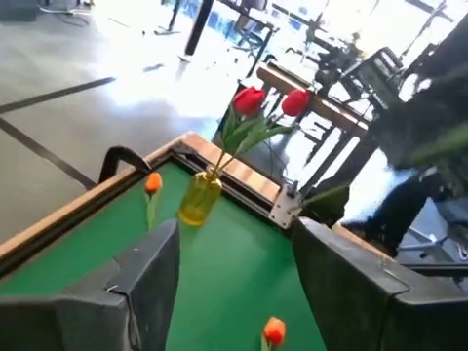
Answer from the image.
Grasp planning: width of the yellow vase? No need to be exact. About 6 centimeters.
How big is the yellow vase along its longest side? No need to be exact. About 13 centimeters.
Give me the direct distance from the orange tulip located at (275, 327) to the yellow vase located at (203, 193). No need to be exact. About 26 centimeters.
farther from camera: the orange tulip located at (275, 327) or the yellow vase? The yellow vase.
